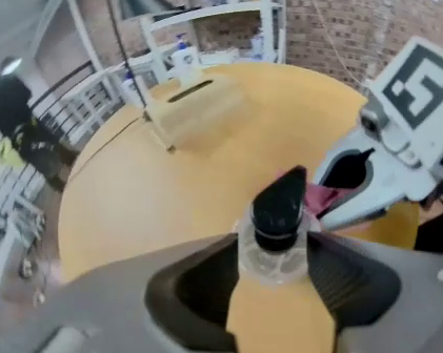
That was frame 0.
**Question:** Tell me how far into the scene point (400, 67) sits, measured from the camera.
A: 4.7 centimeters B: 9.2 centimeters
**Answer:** A

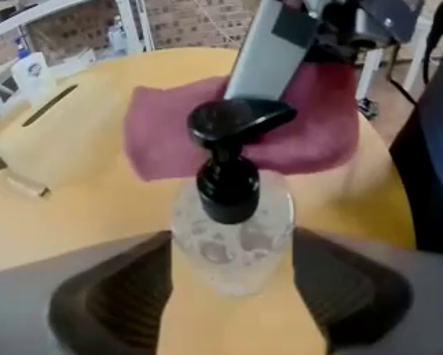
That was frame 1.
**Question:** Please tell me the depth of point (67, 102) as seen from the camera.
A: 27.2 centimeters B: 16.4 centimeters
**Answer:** A

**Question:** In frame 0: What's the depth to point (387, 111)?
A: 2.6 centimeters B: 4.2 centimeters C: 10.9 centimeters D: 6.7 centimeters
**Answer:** D

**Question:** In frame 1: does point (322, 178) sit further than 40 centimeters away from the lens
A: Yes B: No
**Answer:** B

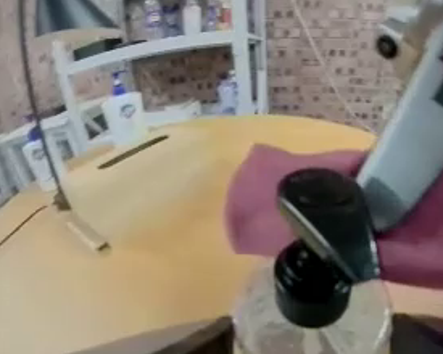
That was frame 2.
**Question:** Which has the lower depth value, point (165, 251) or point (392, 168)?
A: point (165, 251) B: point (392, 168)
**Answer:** B

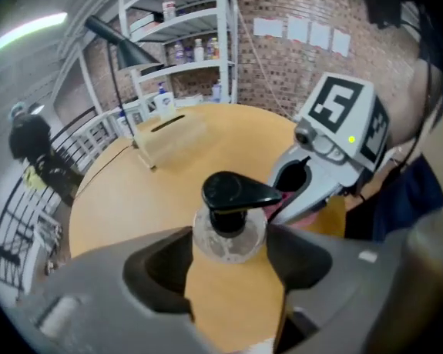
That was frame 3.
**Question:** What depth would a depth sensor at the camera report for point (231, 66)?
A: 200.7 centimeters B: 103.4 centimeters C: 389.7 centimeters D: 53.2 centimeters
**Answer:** B

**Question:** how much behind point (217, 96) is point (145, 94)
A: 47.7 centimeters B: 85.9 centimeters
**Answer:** A

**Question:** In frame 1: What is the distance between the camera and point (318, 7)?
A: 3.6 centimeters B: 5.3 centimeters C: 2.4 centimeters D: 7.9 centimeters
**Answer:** D

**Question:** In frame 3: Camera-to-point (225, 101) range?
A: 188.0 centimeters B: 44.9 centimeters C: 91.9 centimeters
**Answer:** C

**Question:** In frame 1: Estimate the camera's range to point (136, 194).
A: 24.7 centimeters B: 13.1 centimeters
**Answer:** A

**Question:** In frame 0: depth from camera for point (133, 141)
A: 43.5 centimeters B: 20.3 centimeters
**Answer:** A

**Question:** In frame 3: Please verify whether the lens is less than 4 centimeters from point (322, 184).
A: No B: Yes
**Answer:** A

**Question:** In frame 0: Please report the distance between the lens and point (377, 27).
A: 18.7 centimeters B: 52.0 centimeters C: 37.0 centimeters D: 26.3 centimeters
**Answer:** B

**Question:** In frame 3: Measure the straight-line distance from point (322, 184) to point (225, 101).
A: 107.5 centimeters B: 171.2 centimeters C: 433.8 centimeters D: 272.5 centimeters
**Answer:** A

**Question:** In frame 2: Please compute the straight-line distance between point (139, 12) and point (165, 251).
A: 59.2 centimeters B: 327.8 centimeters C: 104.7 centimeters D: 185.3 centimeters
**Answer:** D

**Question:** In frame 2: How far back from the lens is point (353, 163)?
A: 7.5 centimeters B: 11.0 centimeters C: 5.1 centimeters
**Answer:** B

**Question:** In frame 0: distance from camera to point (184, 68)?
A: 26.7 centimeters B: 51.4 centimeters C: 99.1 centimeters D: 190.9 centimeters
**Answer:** B

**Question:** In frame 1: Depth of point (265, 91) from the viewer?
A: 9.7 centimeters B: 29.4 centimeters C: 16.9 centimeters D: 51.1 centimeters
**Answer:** A

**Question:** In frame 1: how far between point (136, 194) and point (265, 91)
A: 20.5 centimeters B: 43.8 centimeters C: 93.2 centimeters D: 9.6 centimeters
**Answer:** A

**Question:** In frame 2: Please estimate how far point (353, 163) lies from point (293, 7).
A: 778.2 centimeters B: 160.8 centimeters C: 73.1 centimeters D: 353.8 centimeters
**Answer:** B

